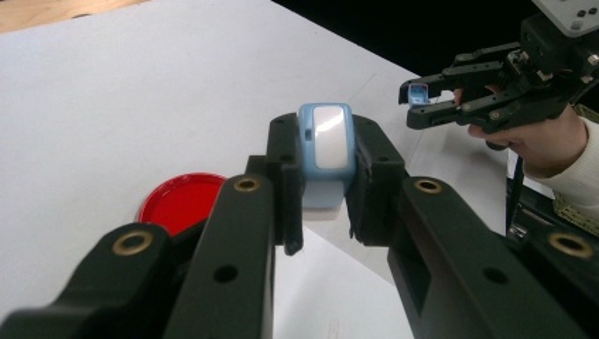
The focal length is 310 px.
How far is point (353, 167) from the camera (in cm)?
9.5
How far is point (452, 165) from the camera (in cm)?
33.9
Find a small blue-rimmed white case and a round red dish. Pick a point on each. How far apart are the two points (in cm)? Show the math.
Small blue-rimmed white case: pixel (325, 117), depth ≈ 10.1 cm
Round red dish: pixel (177, 205), depth ≈ 20.3 cm
Offset across the image ≈ 9.8 cm
Depth offset = 20.3 - 10.1 = 10.2 cm
Distance = sqrt(offset across the image^2 + depth offset^2) = sqrt(9.8^2 + 10.2^2) = 14.1 cm
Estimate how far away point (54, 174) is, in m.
0.209
